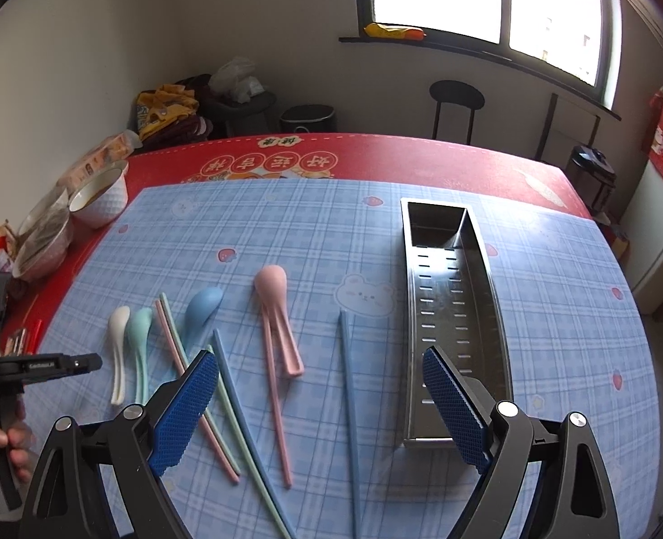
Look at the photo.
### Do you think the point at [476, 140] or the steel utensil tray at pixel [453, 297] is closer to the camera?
the steel utensil tray at pixel [453, 297]

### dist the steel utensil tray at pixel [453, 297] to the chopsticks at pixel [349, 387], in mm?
about 154 millimeters

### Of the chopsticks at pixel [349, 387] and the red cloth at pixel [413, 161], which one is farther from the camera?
the red cloth

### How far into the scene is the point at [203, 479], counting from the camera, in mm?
about 178 millimeters

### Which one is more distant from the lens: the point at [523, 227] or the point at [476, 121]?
the point at [476, 121]

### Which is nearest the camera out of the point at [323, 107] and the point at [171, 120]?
the point at [171, 120]

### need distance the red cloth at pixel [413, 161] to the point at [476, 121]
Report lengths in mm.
about 935 millimeters

